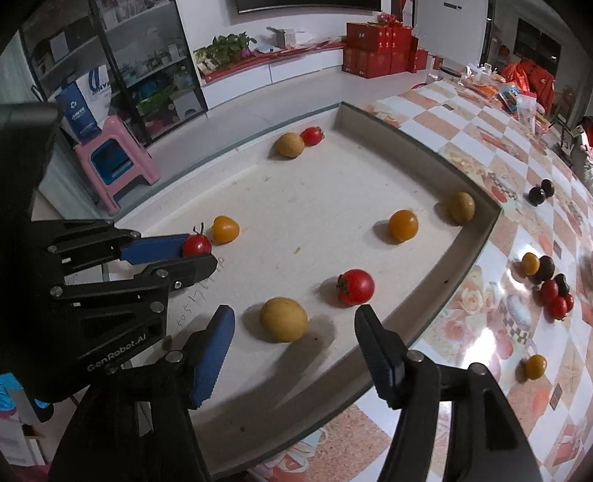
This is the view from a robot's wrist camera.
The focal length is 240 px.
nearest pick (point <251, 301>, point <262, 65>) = point <251, 301>
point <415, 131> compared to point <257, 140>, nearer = point <257, 140>
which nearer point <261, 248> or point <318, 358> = point <318, 358>
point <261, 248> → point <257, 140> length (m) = 0.112
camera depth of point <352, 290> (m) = 0.132
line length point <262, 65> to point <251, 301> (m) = 1.857
